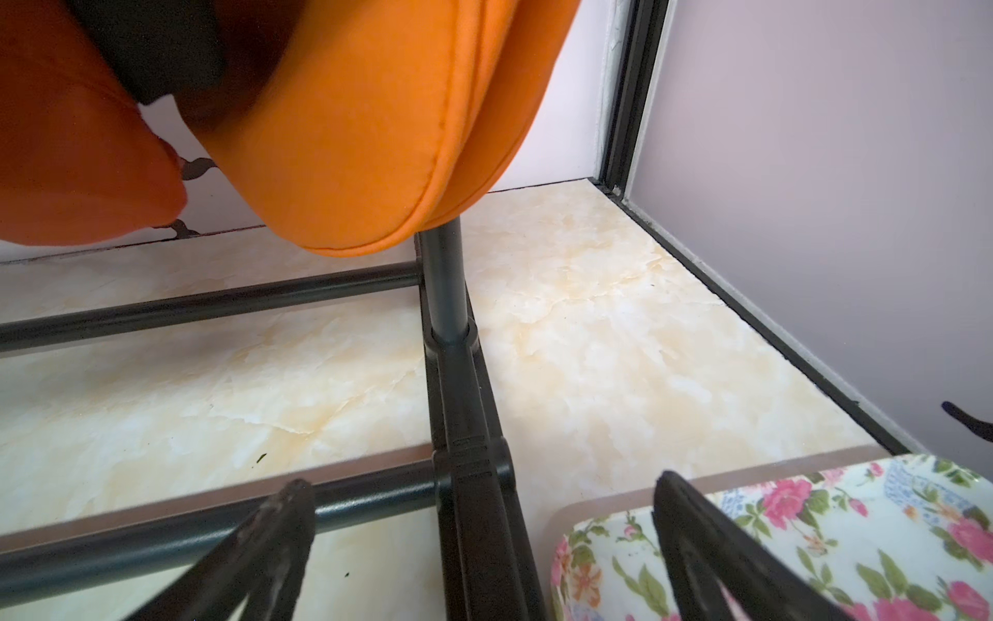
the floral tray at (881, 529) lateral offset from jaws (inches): right: 7
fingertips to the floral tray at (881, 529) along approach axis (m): 0.04
